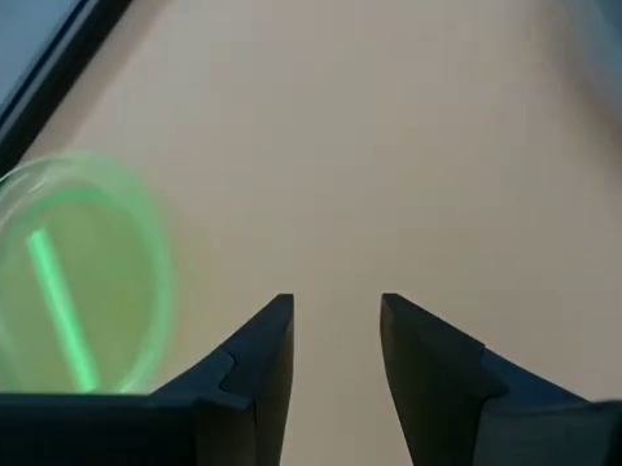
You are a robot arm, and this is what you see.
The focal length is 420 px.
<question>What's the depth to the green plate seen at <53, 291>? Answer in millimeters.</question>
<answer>222 mm from the camera.</answer>
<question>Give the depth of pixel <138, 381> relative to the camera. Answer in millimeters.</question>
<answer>I'd estimate 199 mm.</answer>
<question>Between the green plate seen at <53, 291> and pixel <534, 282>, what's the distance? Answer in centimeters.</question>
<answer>It's about 23.4 cm.</answer>
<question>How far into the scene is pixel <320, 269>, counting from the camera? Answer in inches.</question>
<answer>Looks like 7.4 in.</answer>
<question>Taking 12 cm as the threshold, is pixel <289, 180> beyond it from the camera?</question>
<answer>Yep</answer>
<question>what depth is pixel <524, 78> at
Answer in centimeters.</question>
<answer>Roughly 18.0 cm.</answer>
